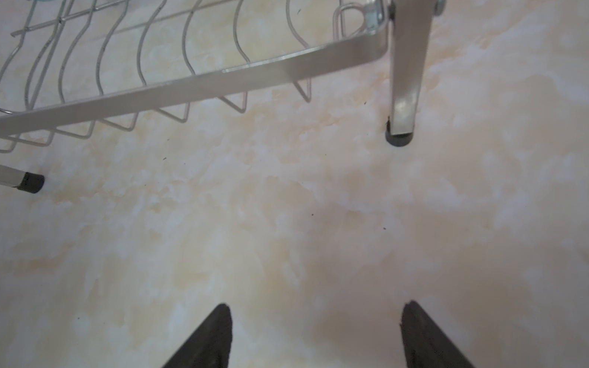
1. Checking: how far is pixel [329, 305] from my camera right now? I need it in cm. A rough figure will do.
The camera is 14 centimetres from pixel [329, 305].
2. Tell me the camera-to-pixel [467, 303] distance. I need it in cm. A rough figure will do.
12 centimetres.
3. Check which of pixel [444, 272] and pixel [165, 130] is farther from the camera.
Farther: pixel [165, 130]
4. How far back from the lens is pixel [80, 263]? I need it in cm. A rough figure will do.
It's roughly 20 centimetres from the lens.
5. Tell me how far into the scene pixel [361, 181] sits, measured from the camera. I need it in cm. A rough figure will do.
Roughly 15 centimetres.
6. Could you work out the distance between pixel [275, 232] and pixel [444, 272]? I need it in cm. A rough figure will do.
Roughly 9 centimetres in a straight line.
